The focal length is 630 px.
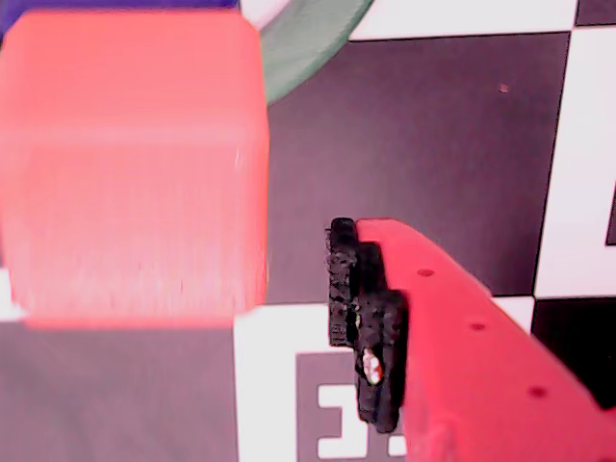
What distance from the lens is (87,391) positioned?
14.8 centimetres

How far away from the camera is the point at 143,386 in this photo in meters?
0.147

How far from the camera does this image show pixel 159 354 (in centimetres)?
14.3

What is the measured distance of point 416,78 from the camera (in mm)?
117

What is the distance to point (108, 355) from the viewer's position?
0.469 ft

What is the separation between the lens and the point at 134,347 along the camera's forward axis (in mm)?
142

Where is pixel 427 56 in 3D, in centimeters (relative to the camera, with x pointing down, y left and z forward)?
(-3.1, -1.8, 11.5)

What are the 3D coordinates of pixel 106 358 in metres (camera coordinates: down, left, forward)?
(0.030, 0.052, 0.143)

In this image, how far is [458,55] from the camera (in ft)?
0.379

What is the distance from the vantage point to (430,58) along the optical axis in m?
0.115
